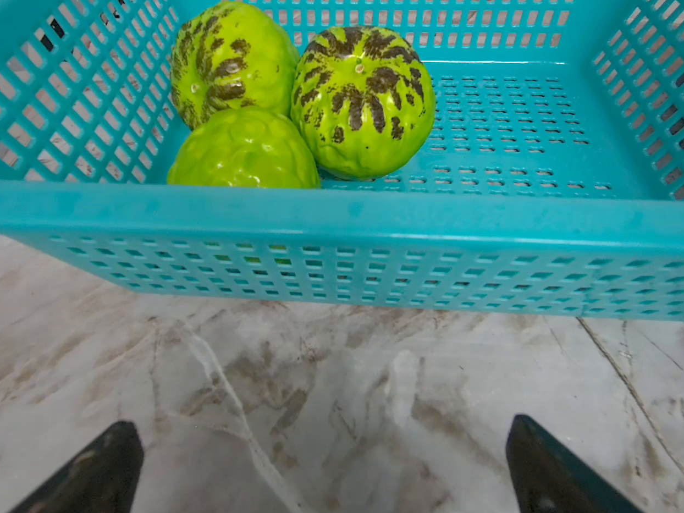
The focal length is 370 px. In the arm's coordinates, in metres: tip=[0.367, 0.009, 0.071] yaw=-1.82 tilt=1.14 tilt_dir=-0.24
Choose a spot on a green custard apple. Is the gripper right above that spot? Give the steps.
Green custard apple: at (364, 97)
Going straight down, the gripper lands at: (328, 471)
Offset right in the picture ≈ 0.019 m
Offset up in the picture ≈ 0.125 m
Picture right, in the arm's axes = (cos(yaw), sin(yaw)) = (cos(-1.82), sin(-1.82)) = (-0.247, -0.969)
Picture up, in the arm's axes = (-sin(yaw), cos(yaw)) = (0.969, -0.247)
Move = offset right × picture right + offset up × picture up = 0.019 × (-0.247, -0.969) + 0.125 × (0.969, -0.247) = (0.116, -0.049) m
Target = tip + move = (0.367, 0.009) + (0.116, -0.049) = (0.483, -0.040) m
Distance to move = √(0.116² + (-0.049)²) = 0.126 m
Lined up (within 0.02 m)? 0.126 ≥ 0.02, so no
